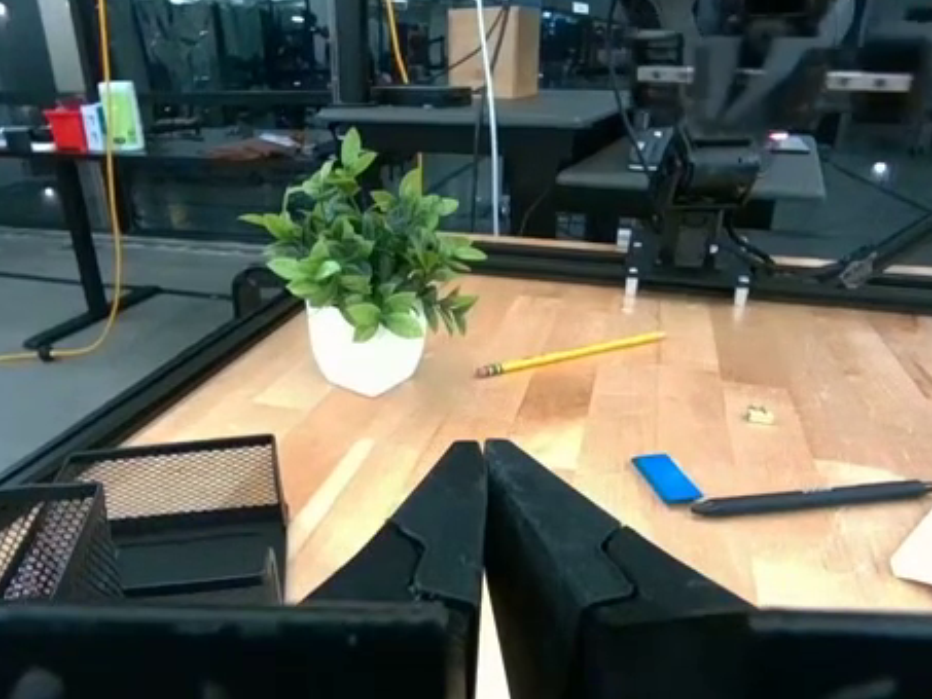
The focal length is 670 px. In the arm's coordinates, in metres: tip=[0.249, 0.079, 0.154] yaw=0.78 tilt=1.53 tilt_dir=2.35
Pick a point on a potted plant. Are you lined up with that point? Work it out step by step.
Potted plant: at (363, 260)
Where the gripper would land, going straight down: below the image
Gap right in the image: about -0.046 m
Gap up in the image: about 0.353 m
Image right, in the arm's axes = (cos(yaw), sin(yaw)) = (cos(0.78), sin(0.78)) = (0.711, 0.703)
Image up, in the arm's axes = (-sin(yaw), cos(yaw)) = (-0.703, 0.711)
Move = gap right * image right + gap up * image up = -0.046 * (0.711, 0.703) + 0.353 * (-0.703, 0.711) = (-0.281, 0.219) m
Target = tip + move = (0.249, 0.079) + (-0.281, 0.219) = (-0.032, 0.298) m
Distance to move = sqrt((-0.281)^2 + 0.219^2) = 0.356 m
Lined up (within 0.02 m)? 0.356 >= 0.02, so no
